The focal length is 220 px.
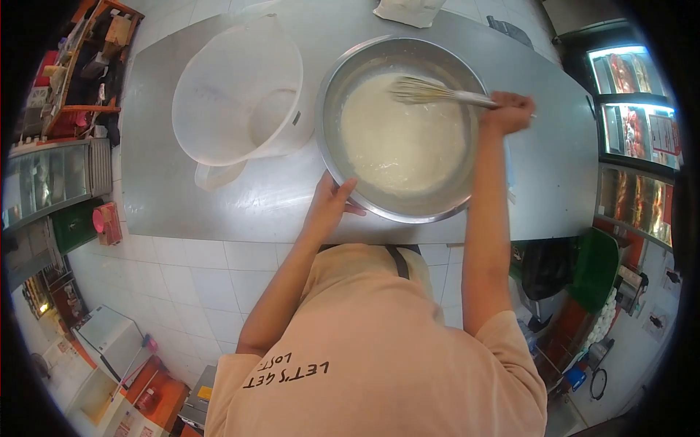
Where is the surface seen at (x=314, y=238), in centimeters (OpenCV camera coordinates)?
(-5.0, 2.9, 35.1)

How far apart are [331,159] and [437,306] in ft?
1.061

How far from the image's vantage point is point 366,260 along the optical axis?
469 millimetres

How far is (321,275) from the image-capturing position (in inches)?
17.46

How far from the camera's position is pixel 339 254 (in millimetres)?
506

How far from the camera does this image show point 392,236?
0.630 metres

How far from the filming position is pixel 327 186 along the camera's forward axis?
36.8cm

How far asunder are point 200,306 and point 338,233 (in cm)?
170.7

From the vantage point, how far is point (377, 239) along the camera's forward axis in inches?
24.38

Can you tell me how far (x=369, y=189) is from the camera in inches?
19.05

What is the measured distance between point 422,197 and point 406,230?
0.173m

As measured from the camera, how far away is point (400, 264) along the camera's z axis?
17.68 inches

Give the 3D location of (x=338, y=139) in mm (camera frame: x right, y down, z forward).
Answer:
(-17, -173, 460)

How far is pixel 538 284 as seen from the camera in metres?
0.736

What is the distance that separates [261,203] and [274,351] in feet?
1.216

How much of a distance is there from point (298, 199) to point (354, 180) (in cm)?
19.4

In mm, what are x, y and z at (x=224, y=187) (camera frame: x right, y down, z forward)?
(-312, -84, 511)
